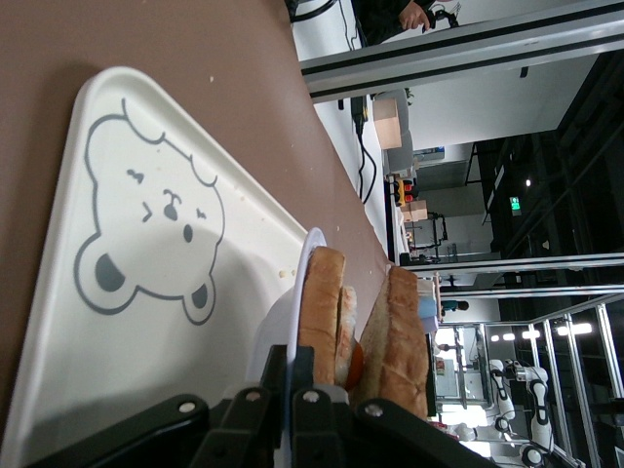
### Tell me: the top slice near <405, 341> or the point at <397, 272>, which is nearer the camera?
The top slice near <405, 341>

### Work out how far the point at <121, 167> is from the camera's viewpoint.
~17.5 cm

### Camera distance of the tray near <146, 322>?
~18.1 cm

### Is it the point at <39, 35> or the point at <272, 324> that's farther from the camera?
The point at <272, 324>

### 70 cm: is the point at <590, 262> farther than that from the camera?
Yes

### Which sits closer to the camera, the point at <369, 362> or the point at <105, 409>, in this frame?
The point at <105, 409>

